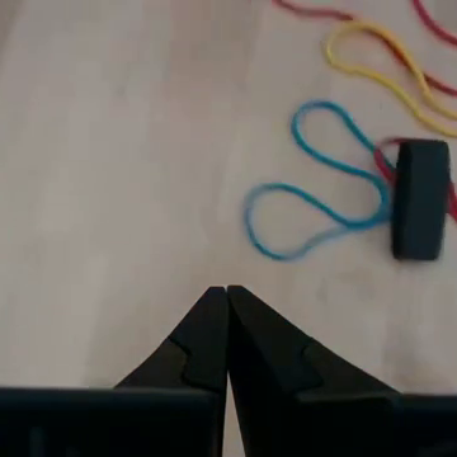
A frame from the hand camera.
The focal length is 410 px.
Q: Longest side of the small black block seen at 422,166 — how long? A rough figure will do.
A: 6 cm
